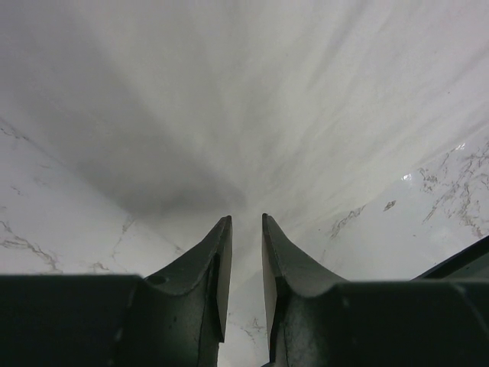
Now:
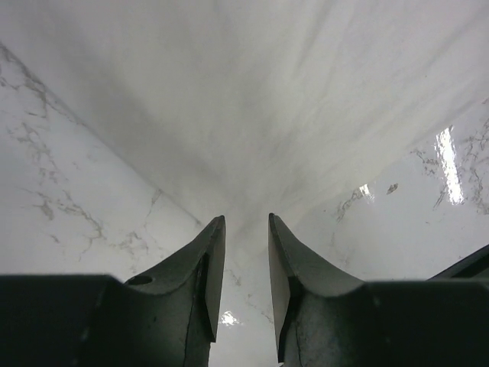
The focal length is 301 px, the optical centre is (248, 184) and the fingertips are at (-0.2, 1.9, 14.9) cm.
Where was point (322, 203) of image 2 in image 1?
[320, 223]
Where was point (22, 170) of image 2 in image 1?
out of view
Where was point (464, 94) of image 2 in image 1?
[479, 112]
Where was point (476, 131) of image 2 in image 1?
[478, 148]
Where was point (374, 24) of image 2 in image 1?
[410, 29]
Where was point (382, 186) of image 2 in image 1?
[381, 204]
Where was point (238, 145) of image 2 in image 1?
[236, 165]
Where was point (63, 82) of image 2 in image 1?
out of view
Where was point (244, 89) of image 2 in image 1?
[250, 100]
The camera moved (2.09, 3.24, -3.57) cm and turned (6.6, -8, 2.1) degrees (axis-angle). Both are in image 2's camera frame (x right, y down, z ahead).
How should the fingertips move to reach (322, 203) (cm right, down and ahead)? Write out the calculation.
Match in image 1: (320, 223)
Lens distortion: small
With the camera's turn undone = (320, 223) rotated by (-6.6, 8, -2.1) degrees = (371, 258)
Parallax in y = 258 - 203 = 55 px
Pixels from centre = 258 - 184 = 74 px
Depth = (focal length × move down - pixels from centre × move ahead) / parallax = (301 × 3.24 - 74 × (-3.57)) / 55 = (975.24 - (-264.18)) / 55 = 1239.42 / 55 = 22.5 cm
Right of the camera = (x - centre x) × depth / focal length = (322 - 248) × 22.5 / 301 = 5.5 cm
Down from the camera = (y - centre y) × depth / focal length = (203 - 184) × 22.5 / 301 = 1.4 cm
From the fingertips = (right, down, depth) - fingertips = (5.5, 1.4, 22.5) - (-0.2, 1.9, 14.9) = (5.7, -0.5, 7.6) cm
Would the fingertips close on that exact spot? no
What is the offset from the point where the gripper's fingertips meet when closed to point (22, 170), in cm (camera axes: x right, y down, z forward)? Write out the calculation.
Match in image 1: out of view, so can't triangulate
Depth by eye ≈ 16.6 cm
Right of the camera ≈ -12.7 cm
Down from the camera ≈ -0.8 cm
From the fingertips = (right, down, depth) - fingertips = (-12.7, -0.8, 16.6) - (-0.2, 1.9, 14.9) = (-12.5, -2.7, 1.7) cm
Would the fingertips close on that exact spot? no
